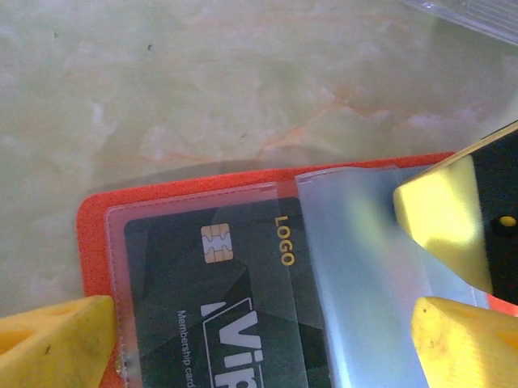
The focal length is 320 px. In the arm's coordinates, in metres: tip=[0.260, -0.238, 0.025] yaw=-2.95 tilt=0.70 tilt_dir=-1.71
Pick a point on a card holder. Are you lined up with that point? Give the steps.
Card holder: pixel (95, 242)
Where the gripper would land if lowered straight down: (259, 290)
Offset right in the picture ≈ -0.049 m
Offset up in the picture ≈ 0.015 m
Picture right, in the arm's axes = (cos(yaw), sin(yaw)) = (cos(-2.95), sin(-2.95)) = (-0.982, -0.190)
Picture up, in the arm's axes = (-sin(yaw), cos(yaw)) = (0.190, -0.982)
Move = offset right × picture right + offset up × picture up = -0.049 × (-0.982, -0.190) + 0.015 × (0.190, -0.982) = (0.051, -0.005) m
New position = tip + move = (0.260, -0.238) + (0.051, -0.005) = (0.311, -0.243) m
Distance to move = √(0.051² + (-0.005)²) = 0.051 m
Lined up (within 0.02 m)? 0.051 ≥ 0.02, so no
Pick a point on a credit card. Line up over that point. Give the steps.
Credit card: pixel (202, 308)
Where the gripper would land if lowered straight down: (259, 290)
Offset right in the picture ≈ -0.017 m
Offset up in the picture ≈ -0.005 m
Picture right, in the arm's axes = (cos(yaw), sin(yaw)) = (cos(-2.95), sin(-2.95)) = (-0.982, -0.190)
Picture up, in the arm's axes = (-sin(yaw), cos(yaw)) = (0.190, -0.982)
Move = offset right × picture right + offset up × picture up = -0.017 × (-0.982, -0.190) + (-0.005) × (0.190, -0.982) = (0.016, 0.008) m
New position = tip + move = (0.260, -0.238) + (0.016, 0.008) = (0.276, -0.230) m
Distance to move = √(0.016² + 0.008²) = 0.018 m
Lined up before moving (within 0.02 m)? 0.018 < 0.02, so yes
